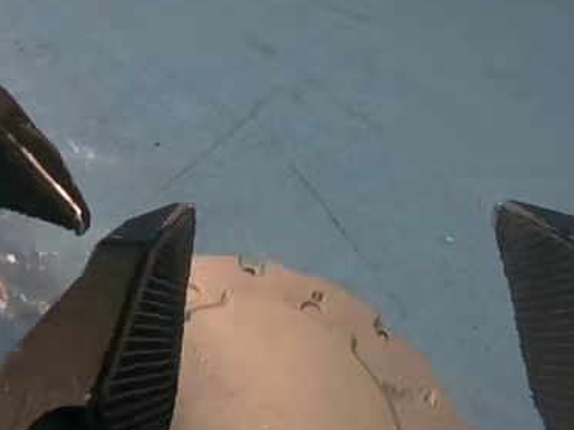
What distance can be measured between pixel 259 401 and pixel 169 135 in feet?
0.491

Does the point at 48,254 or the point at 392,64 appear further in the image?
the point at 392,64

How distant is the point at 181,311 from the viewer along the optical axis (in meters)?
0.093

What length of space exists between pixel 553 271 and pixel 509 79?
0.234 m

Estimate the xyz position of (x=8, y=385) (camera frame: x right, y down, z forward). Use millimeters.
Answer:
(-29, 18, 65)

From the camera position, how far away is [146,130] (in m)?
0.255

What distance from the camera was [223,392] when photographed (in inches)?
5.12

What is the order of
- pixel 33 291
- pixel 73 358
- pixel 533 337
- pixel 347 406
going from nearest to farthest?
pixel 73 358
pixel 533 337
pixel 347 406
pixel 33 291

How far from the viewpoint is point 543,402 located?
90 mm

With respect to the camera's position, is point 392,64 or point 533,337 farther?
point 392,64

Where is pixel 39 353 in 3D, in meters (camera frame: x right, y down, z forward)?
(-0.027, 0.015, 0.068)

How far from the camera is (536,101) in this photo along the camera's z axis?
0.285 m

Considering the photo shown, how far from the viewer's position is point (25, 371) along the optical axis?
2.59 inches

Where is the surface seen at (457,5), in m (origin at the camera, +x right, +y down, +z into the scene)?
(0.101, -0.124, 0.350)

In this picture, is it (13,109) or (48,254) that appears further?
(48,254)

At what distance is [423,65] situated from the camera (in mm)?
302

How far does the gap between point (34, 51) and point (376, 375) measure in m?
0.244

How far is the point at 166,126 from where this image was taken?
0.258 metres

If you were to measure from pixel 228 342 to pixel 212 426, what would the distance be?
0.019 metres

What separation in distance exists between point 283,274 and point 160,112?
0.446ft

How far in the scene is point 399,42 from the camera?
31.7 centimetres

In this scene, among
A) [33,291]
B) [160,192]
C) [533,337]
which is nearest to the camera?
[533,337]

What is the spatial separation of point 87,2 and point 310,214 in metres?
0.201
